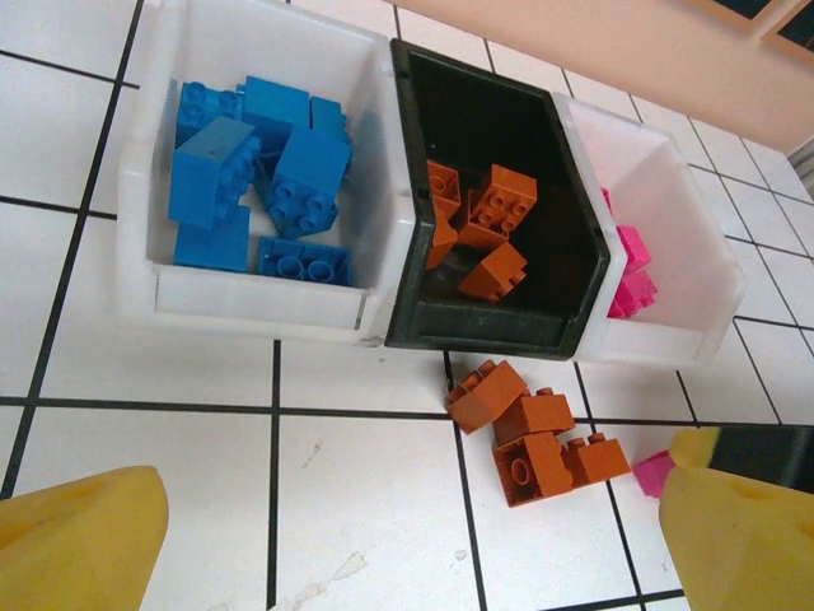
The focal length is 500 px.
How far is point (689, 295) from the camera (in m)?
0.35
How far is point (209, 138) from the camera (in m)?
0.23
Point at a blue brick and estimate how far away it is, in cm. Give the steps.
Pixel: (219, 248)
Endpoints: (178, 233), (246, 239)
Size in the image = √((246 − 178)² + (239 − 233)²) = 68 px
Physical size ≈ 3.0 cm
Depth = focal length × physical size / size in the image = 500 × 3.0 / 68 = 22.1 cm
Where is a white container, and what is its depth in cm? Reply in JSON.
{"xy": [213, 43], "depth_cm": 27.9}
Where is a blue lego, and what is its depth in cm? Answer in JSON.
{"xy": [213, 166], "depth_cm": 20.9}
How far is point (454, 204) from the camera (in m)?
0.33
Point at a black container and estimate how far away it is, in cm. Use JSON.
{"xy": [471, 120], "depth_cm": 34.7}
